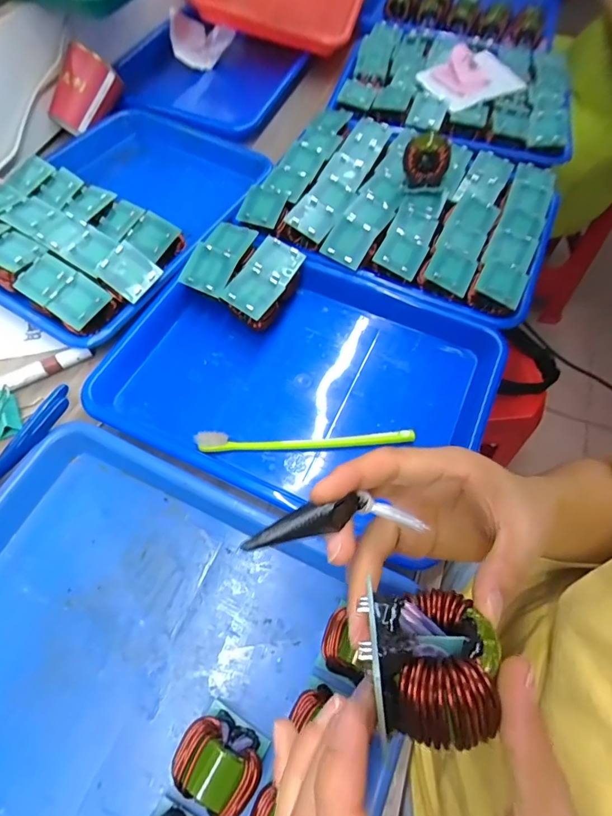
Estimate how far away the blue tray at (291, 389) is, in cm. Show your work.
Endpoints: (144, 314), (479, 448)
Actual size ≈ 33.8 cm
Size in pixels = √((479 − 144)² + (448 − 314)²) = 361 px
Focal length ≈ 430 px
Distance = focal length × actual size / size in pixels = 430 × 33.8 / 361 = 40.3 cm
